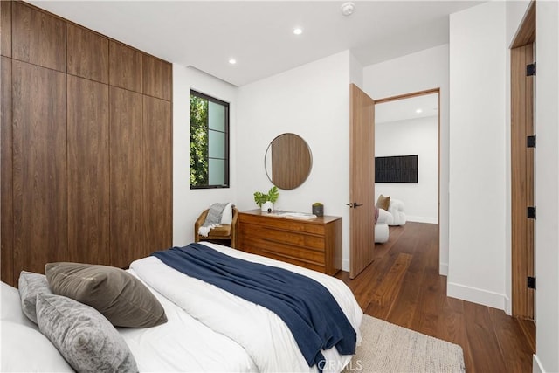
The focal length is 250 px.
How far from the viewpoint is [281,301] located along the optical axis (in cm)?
127

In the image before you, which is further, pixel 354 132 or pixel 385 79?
pixel 385 79

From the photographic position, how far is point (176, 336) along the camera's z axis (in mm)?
1080

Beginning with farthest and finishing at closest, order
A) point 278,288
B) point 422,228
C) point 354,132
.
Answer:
point 422,228 > point 354,132 > point 278,288

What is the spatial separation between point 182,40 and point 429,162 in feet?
20.8

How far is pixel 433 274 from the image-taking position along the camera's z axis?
303 centimetres

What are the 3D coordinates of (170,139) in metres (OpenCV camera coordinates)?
(-1.51, -0.66, 3.47)

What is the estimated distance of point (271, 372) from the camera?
3.29ft

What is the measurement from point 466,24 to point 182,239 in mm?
4195

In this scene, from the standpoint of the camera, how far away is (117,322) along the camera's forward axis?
3.49 feet

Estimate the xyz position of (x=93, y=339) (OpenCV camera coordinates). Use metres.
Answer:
(-0.57, 0.47, 0.77)

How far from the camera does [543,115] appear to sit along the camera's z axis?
1.39 metres

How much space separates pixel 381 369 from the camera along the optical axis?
1559 mm

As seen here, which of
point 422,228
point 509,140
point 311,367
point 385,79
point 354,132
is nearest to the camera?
point 311,367

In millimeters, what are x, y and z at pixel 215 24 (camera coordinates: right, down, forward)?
(-672, -1701, 2617)

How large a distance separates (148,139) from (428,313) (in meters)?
3.61

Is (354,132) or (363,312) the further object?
(354,132)

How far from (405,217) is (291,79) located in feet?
15.8

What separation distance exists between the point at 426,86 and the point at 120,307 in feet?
12.3

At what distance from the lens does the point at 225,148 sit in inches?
173

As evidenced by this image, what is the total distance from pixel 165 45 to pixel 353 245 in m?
3.26

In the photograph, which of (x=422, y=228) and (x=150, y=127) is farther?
(x=422, y=228)

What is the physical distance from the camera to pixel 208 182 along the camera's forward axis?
4094 millimetres
